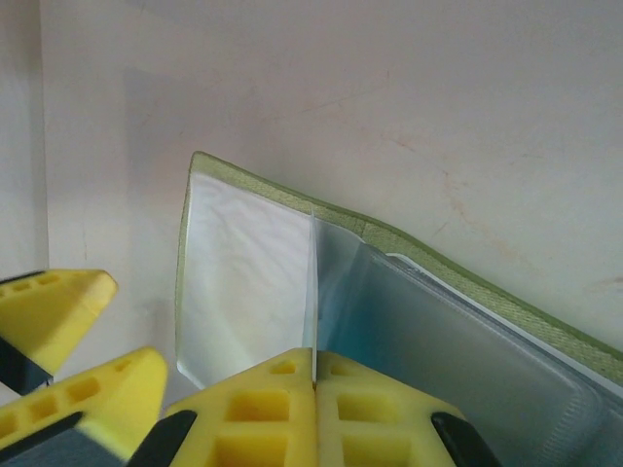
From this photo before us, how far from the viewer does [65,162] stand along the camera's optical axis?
1.447ft

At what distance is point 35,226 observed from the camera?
562mm

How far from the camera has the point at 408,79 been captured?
0.365ft

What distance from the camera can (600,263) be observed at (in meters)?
0.079

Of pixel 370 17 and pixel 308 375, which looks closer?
pixel 308 375

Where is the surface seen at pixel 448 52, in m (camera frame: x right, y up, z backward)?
(0.037, 0.049, -0.102)

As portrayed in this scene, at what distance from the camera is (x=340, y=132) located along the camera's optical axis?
0.430 ft

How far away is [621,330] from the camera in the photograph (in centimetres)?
7.7

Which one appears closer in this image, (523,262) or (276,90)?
(523,262)

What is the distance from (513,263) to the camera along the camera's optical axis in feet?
0.301

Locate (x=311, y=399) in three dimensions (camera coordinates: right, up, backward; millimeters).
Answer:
(0, -30, -68)

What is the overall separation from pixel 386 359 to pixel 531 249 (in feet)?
0.170

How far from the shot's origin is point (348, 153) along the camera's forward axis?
0.422 ft

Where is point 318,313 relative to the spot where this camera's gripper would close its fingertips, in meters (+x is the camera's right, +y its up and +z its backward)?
(0.002, 0.006, -0.040)

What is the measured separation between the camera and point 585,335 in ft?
0.266

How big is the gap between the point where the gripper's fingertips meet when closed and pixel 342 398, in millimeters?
23

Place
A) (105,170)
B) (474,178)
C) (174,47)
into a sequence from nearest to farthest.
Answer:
(474,178) < (174,47) < (105,170)

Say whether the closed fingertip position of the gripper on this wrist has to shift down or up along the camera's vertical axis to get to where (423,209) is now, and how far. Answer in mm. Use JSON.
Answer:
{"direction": "up", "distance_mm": 40}

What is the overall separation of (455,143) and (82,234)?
404mm

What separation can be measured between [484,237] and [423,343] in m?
0.033

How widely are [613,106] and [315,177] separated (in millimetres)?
87

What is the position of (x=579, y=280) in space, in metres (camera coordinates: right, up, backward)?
(0.059, -0.010, -0.082)

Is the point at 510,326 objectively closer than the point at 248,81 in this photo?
Yes

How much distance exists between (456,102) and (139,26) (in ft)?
0.817

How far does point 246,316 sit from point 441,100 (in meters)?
0.106

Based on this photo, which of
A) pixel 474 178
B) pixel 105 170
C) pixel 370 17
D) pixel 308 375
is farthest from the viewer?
pixel 105 170

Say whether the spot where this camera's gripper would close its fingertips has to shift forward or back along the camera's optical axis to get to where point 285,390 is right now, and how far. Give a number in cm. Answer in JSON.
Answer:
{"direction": "back", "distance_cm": 2.2}
